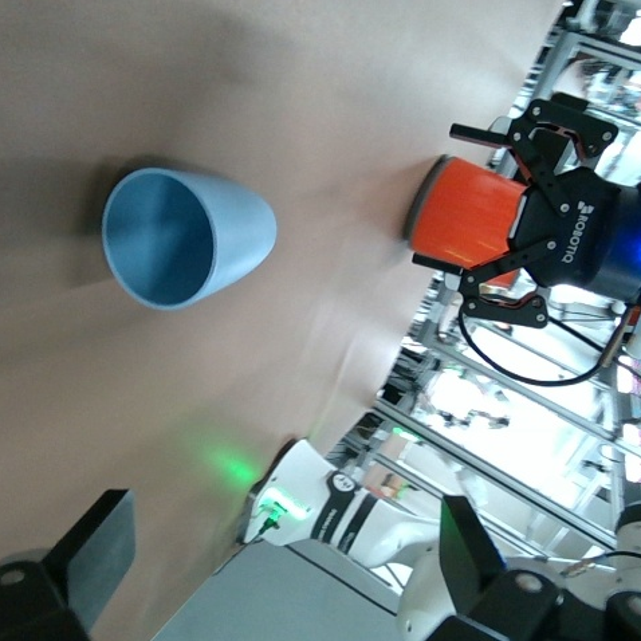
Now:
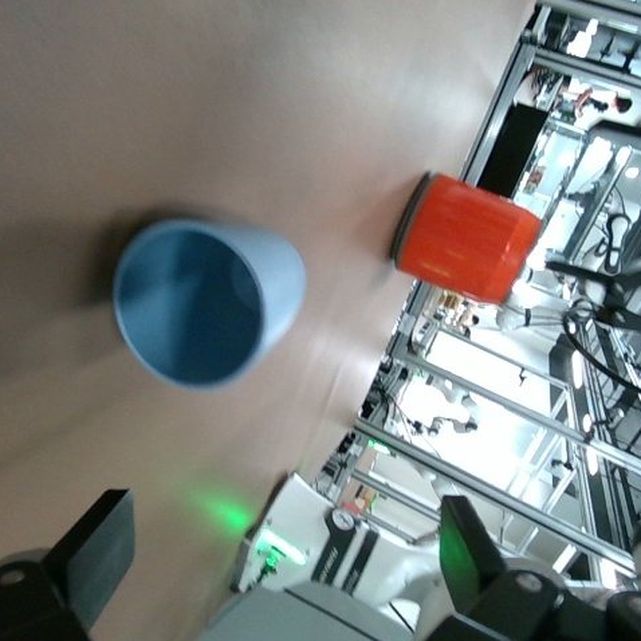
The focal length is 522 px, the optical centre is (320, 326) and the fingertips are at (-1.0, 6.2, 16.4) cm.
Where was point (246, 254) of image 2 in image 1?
[205, 199]
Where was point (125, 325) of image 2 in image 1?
[110, 256]
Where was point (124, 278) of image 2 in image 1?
[111, 214]
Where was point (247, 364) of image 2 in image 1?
[200, 297]
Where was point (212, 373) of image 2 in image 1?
[174, 299]
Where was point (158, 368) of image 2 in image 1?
[140, 295]
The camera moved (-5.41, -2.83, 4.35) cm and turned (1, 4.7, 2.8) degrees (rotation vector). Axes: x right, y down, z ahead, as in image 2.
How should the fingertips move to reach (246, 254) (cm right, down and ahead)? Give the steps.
Same point in image 1: (205, 199)
Lens distortion: small
With the camera's turn undone = (205, 199) rotated by (-1, -4.7, -2.8) degrees = (154, 213)
Disparity in x = 154 - 246 = -92 px
Pixels from centre = 154 - 320 = -166 px
Depth = (focal length * move right - pixels from centre * move ahead) / disparity = (522 * (-5.41) - (-166) * 4.35) / (-92) = (-2824.02 - (-722.1)) / (-92) = -2101.92 / (-92) = 22.8 cm
Right of the camera = (x - centre x) * depth / focal length = (246 - 320) * 22.8 / 522 = -3.2 cm
Down from the camera = (y - centre y) * depth / focal length = (254 - 326) * 22.8 / 522 = -3.1 cm
Offset = (right, down, depth) - fingertips = (-3.2, -3.1, 22.8) - (-1.0, 6.2, 16.4) = (-2.2, -9.3, 6.4) cm
Between the fingers? no
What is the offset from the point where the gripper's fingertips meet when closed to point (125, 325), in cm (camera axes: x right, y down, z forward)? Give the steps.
Same point in image 1: (110, 256)
Lens distortion: small
With the camera's turn undone = (110, 256) rotated by (-1, -4.7, -2.8) degrees = (56, 275)
Disparity in x = 56 - 125 = -69 px
Pixels from centre = 56 - 320 = -264 px
Depth = (focal length * move right - pixels from centre * move ahead) / disparity = (522 * (-5.41) - (-264) * 4.35) / (-69) = (-2824.02 - (-1148.4)) / (-69) = -1675.62 / (-69) = 24.3 cm
Right of the camera = (x - centre x) * depth / focal length = (125 - 320) * 24.3 / 522 = -9.1 cm
Down from the camera = (y - centre y) * depth / focal length = (325 - 326) * 24.3 / 522 = 0.0 cm
Offset = (right, down, depth) - fingertips = (-9.1, 0.0, 24.3) - (-1.0, 6.2, 16.4) = (-8.1, -6.2, 7.9) cm
Between the fingers? no
